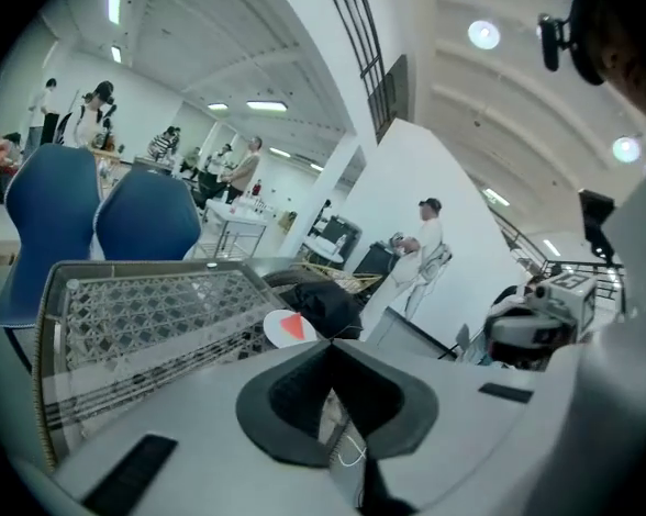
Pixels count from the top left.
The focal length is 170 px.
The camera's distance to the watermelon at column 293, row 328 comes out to 0.4 m.
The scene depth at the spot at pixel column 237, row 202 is 1.7 m.
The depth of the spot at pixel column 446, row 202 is 2.7 m.
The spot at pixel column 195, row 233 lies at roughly 0.7 m from the camera.
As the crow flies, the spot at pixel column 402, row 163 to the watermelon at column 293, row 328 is 3.7 m.
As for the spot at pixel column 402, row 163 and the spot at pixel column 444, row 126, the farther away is the spot at pixel column 444, row 126.
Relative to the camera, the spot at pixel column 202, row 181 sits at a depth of 4.1 m.
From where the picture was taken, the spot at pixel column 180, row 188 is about 0.6 m away.
